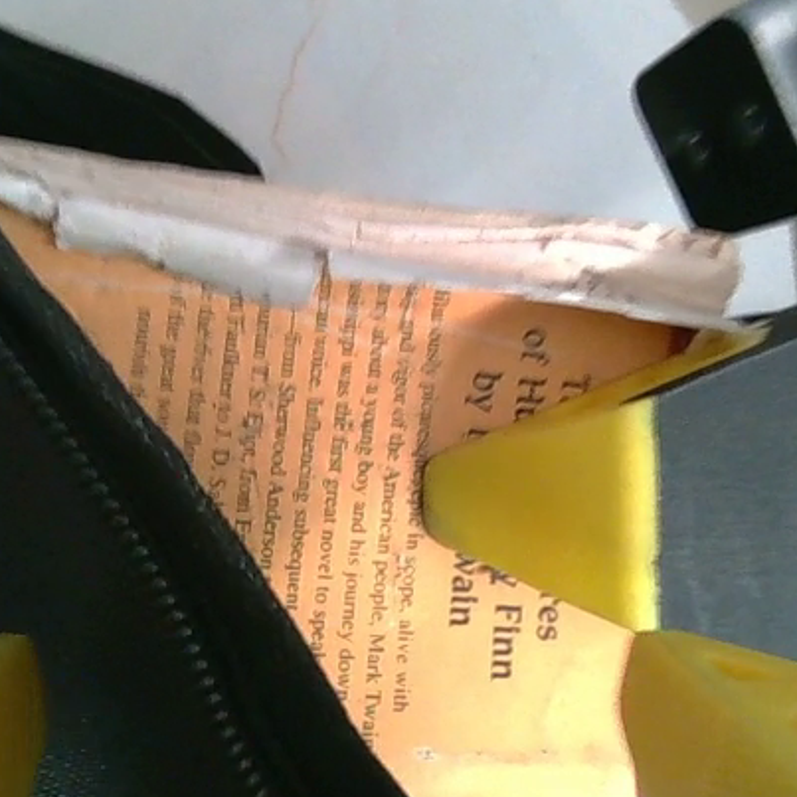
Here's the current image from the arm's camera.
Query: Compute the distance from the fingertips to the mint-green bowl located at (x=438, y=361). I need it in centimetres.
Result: This image doesn't seem to have a mint-green bowl in it.
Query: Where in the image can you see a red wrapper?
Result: This photo doesn't show any red wrapper.
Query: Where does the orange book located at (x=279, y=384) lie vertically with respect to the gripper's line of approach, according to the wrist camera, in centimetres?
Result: up 1.2 cm
